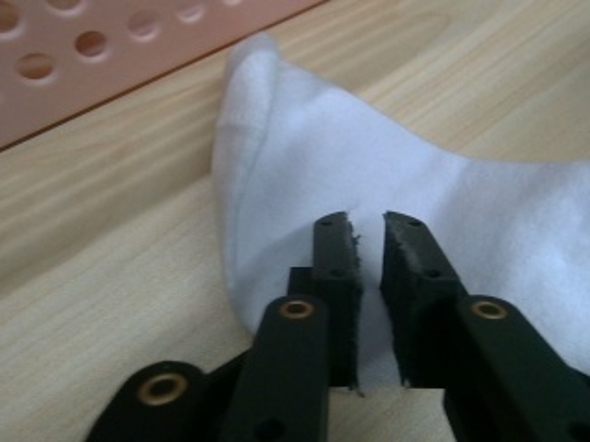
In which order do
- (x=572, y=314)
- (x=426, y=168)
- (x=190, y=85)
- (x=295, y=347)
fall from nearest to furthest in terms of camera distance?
(x=295, y=347) → (x=572, y=314) → (x=426, y=168) → (x=190, y=85)

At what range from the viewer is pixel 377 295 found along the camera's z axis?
9.5 cm

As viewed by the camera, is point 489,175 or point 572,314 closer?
point 572,314

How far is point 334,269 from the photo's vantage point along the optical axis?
7.7cm

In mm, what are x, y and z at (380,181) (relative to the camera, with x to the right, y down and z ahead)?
(24, -11, 111)

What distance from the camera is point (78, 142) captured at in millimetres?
130

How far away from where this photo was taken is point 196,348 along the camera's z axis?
108 millimetres

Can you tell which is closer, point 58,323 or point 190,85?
point 58,323

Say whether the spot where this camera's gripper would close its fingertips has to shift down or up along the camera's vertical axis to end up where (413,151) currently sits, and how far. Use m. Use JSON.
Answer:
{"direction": "up", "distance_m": 0.028}

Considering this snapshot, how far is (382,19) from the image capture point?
155 millimetres

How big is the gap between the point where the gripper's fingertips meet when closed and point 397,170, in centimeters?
2.4

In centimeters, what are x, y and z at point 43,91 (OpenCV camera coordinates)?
(-6.9, -3.6, 11.7)

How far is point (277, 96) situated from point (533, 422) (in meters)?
0.101

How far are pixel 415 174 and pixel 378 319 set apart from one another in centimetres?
4.5

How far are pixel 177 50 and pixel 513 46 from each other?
12.8 centimetres

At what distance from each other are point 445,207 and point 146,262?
8.5 cm

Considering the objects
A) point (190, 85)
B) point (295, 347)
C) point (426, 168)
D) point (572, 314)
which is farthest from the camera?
point (190, 85)

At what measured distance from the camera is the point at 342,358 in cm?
7.5

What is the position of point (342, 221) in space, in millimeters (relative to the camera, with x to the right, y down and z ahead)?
(11, 0, 94)

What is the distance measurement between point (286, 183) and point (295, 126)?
0.063ft

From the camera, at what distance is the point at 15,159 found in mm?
127

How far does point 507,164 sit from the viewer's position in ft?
0.410

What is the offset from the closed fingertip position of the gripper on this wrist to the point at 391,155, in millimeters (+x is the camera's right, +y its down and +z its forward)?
(9, -27, 4)

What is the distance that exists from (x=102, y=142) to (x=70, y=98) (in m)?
0.015

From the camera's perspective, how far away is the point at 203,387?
0.194ft

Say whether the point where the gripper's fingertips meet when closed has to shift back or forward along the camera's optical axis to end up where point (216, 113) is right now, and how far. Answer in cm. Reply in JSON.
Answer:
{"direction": "forward", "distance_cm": 2.3}
